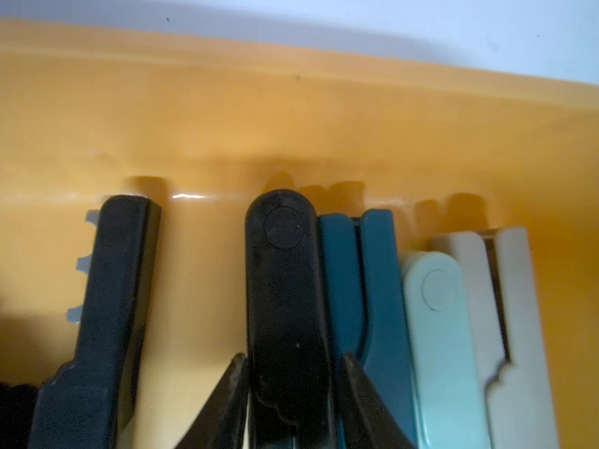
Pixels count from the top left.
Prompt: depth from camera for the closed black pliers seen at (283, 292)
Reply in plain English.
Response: I'd say 9.7 cm.

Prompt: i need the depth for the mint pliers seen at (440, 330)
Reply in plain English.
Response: The mint pliers seen at (440, 330) sits about 10.9 cm away.

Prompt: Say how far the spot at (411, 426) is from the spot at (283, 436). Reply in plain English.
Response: The distance is about 5.2 cm.

